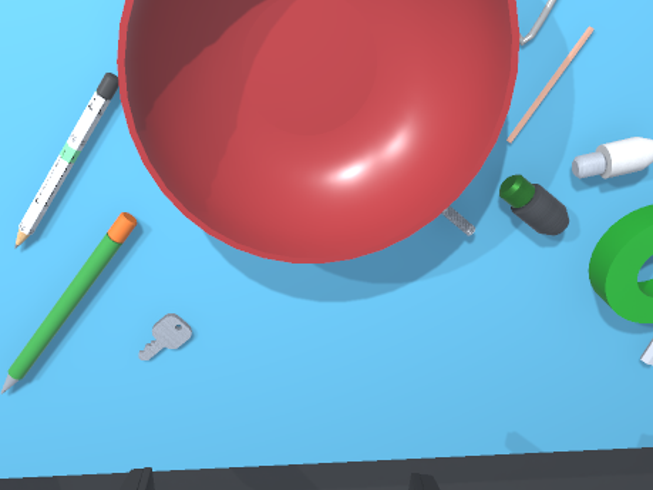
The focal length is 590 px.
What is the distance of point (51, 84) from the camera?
0.926 ft

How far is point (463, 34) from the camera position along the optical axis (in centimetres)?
27.4

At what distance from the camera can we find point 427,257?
345 mm

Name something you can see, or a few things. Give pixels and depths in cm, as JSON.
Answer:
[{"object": "bowl", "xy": [317, 73], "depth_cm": 29.1}, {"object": "plug", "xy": [534, 205], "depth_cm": 31.7}, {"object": "pen", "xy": [71, 298], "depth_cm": 31.9}, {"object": "key", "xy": [167, 335], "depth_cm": 34.4}, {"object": "pencil", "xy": [67, 155], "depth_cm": 29.0}]

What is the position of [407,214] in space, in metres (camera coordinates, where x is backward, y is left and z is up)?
(-0.289, -0.038, 0.014)

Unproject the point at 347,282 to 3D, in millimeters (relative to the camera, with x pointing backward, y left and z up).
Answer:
(-346, -12, -22)

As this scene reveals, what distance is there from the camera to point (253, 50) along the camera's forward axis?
28.4 cm

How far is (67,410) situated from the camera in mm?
364

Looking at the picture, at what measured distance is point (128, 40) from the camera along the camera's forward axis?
9.27 inches

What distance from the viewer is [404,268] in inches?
13.63

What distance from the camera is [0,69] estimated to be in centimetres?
27.7
